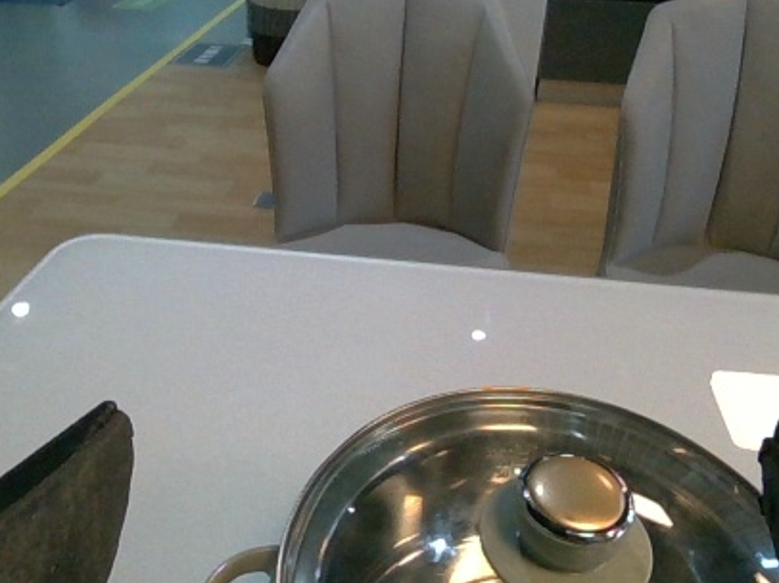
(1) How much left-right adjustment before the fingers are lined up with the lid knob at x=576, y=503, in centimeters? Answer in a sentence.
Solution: The side-to-side move that centers the gripper on the lid knob at x=576, y=503 is 7.0 cm to the right.
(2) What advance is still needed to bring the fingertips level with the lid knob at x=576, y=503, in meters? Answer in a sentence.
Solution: In the pointing direction, the distance still to close between the jaws and the lid knob at x=576, y=503 is 0.133 m.
